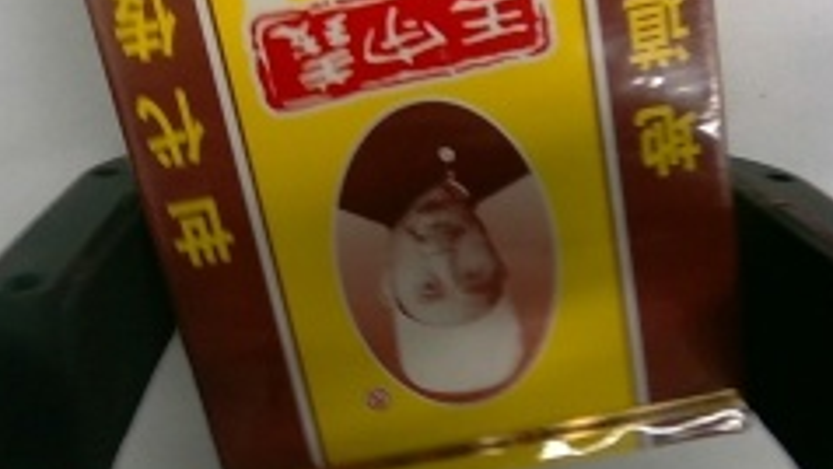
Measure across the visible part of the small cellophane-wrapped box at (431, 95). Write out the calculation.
Physical span: about 5.1 cm
Endpoints: (123, 126), (715, 67)
Span in the image = sqrt((715 - 123)^2 + (126 - 67)^2) = 595 px
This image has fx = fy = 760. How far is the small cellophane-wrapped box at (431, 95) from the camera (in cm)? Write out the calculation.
Distance = focal length * physical span / span in the image = 760 * 5.1 / 595 = 6.5 cm
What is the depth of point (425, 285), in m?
0.07
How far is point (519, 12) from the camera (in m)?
0.07
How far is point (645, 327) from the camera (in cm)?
7.2
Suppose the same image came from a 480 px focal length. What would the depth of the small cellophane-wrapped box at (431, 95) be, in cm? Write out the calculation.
Distance = focal length * physical span / span in the image = 480 * 5.1 / 595 = 4.1 cm
